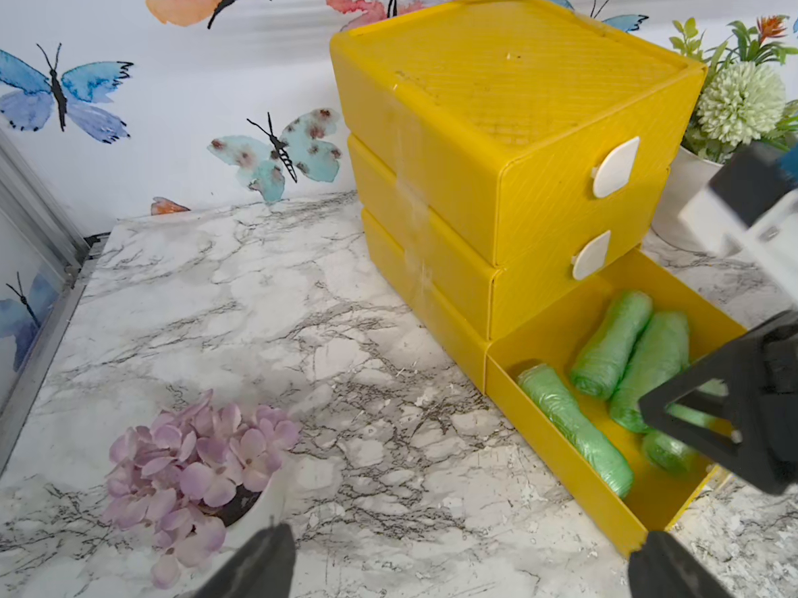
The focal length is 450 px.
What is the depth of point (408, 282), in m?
0.430
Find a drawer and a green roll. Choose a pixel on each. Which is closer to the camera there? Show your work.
Drawer: at (497, 92), depth ≈ 28.5 cm
Green roll: at (542, 385), depth ≈ 35.2 cm
Compare the depths: 28.5 < 35.2
Closer: drawer
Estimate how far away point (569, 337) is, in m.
0.434
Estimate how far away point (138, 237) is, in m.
0.537
